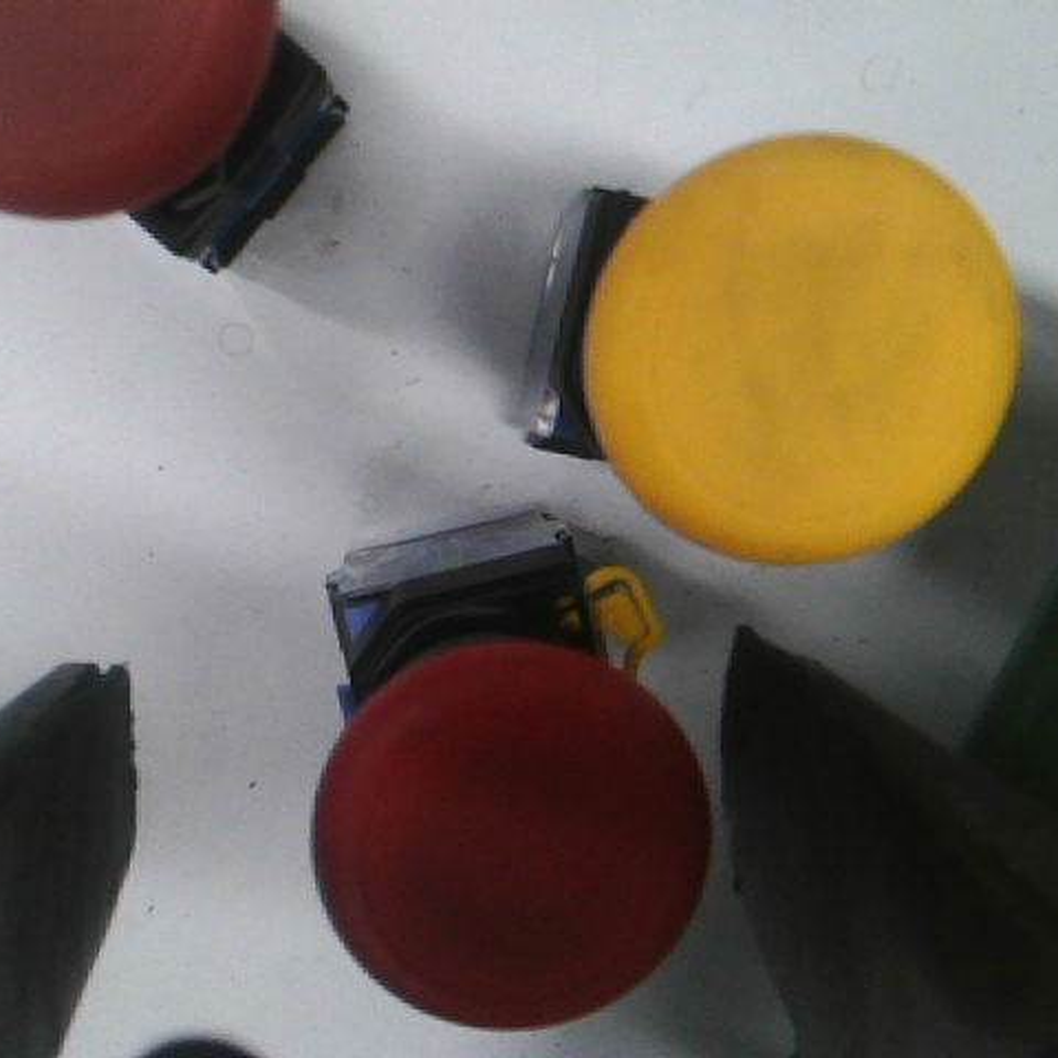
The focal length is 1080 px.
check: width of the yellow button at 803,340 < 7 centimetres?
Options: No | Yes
Yes
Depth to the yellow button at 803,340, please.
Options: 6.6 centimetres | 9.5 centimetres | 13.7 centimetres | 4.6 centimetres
9.5 centimetres
